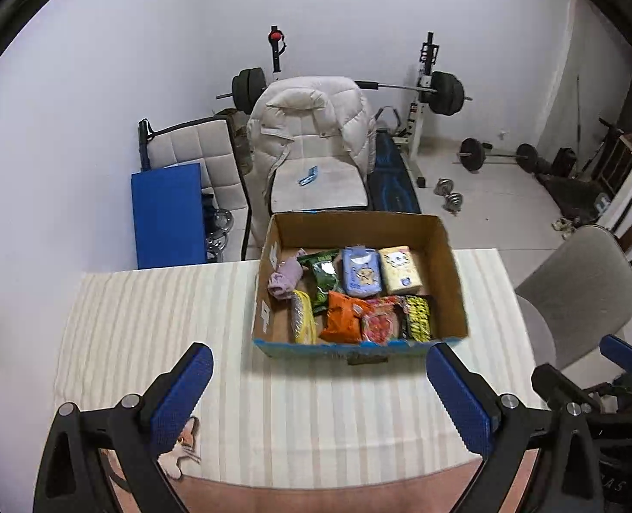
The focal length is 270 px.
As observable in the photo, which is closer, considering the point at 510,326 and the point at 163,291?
the point at 510,326

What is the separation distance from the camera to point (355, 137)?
3.532ft

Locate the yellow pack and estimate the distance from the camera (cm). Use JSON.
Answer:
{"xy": [302, 322], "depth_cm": 40.9}

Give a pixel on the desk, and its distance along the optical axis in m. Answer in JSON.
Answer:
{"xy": [152, 320], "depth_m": 0.471}

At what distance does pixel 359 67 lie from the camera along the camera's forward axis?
1.421 metres

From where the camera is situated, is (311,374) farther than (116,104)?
No

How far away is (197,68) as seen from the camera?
3.683 feet

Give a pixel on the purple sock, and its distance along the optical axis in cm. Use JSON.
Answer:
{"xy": [283, 277], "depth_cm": 44.9}

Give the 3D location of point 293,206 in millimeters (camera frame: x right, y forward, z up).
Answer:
(-88, 1044, 200)

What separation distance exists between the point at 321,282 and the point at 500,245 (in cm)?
145.2

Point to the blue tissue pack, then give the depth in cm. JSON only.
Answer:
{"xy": [362, 272], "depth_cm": 47.7}

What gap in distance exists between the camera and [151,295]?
1.657ft

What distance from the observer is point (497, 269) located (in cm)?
50.7

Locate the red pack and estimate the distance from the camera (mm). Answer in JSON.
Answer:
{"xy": [377, 325], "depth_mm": 417}

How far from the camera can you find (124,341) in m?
0.439

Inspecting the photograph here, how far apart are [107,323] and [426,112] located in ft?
7.183

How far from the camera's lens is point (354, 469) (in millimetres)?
310

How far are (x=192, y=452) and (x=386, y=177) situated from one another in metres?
1.519

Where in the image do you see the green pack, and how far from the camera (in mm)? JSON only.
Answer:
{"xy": [324, 277], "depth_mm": 457}

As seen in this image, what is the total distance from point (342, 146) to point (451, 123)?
1.243 metres

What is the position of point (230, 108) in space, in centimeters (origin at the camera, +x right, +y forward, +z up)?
(-56.6, 150.0, 98.5)

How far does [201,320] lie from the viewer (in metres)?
0.472

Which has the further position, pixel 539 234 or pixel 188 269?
pixel 539 234
